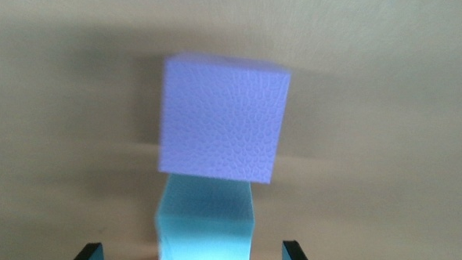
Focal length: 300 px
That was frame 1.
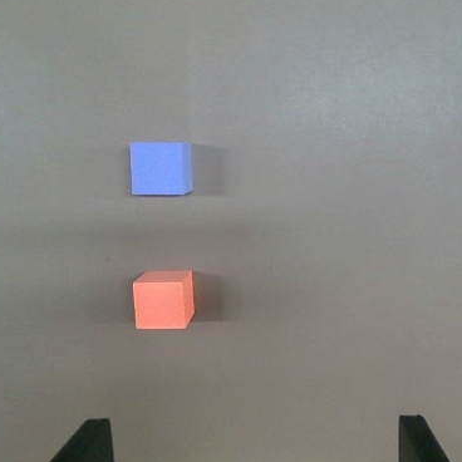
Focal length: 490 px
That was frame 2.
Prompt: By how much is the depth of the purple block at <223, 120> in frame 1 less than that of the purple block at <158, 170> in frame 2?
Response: 40.8 cm

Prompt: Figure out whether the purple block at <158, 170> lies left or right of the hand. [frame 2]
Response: left

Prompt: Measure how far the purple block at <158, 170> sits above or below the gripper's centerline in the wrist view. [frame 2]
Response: 10.3 cm up

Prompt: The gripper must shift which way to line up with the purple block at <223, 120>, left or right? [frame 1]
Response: right

